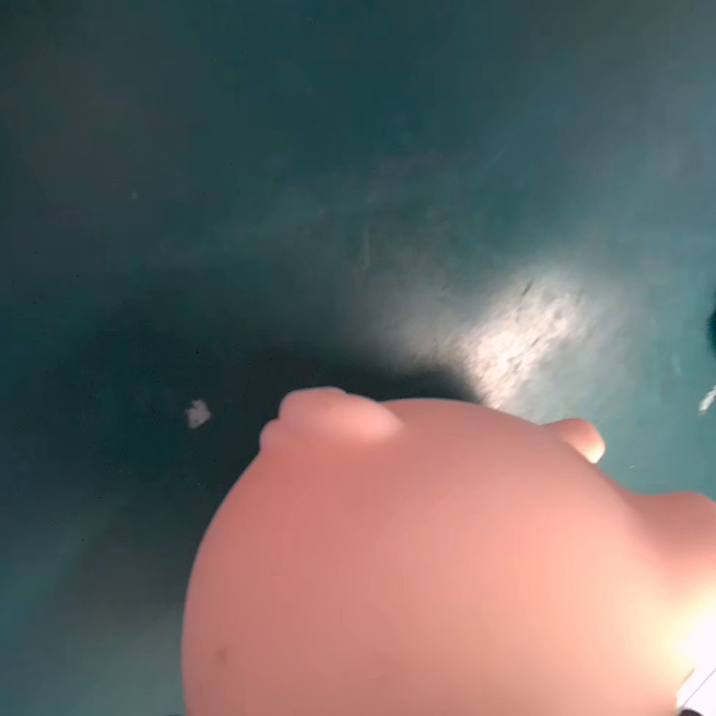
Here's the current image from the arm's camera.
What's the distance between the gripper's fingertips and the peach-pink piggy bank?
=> approximately 29 mm
